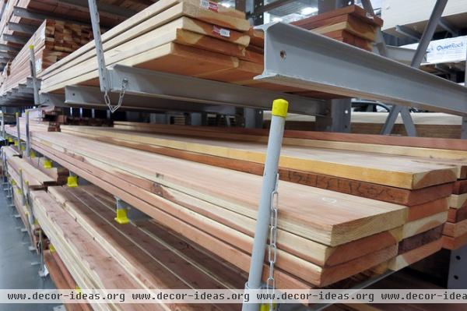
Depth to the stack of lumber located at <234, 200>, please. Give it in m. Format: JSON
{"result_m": 0.9}

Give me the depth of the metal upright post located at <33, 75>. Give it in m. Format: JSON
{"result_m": 3.1}

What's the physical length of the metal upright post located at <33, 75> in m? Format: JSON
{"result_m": 0.5}

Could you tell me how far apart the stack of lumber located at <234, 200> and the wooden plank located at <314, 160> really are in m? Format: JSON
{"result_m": 0.3}

